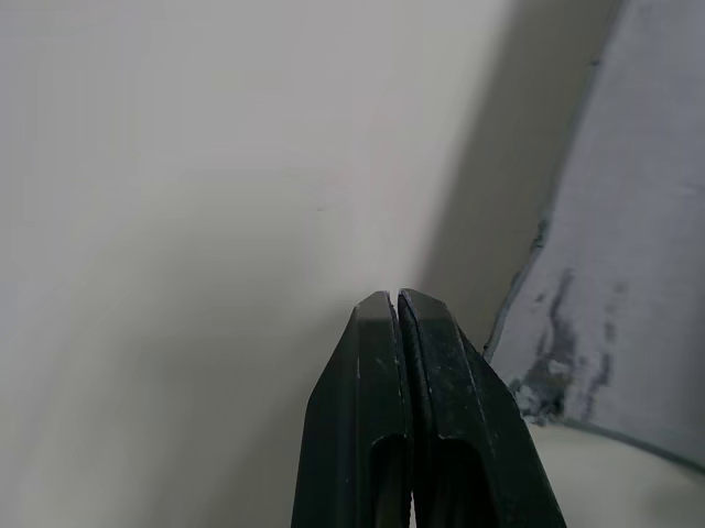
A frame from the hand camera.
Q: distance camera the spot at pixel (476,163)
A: 119 mm
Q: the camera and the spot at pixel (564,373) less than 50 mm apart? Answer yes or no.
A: No
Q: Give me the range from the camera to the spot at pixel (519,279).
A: 96 mm
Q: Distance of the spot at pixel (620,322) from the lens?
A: 90 mm
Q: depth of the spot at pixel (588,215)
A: 98 mm
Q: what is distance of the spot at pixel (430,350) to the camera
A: 70 mm
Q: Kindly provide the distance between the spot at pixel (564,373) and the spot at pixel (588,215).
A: 37 mm
